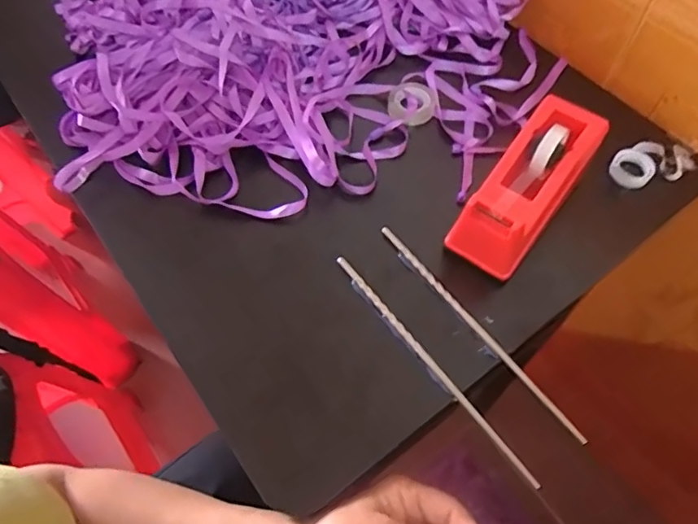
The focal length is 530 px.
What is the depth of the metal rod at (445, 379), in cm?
40.7
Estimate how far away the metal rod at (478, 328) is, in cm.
42.5
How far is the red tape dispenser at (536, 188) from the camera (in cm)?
44.5
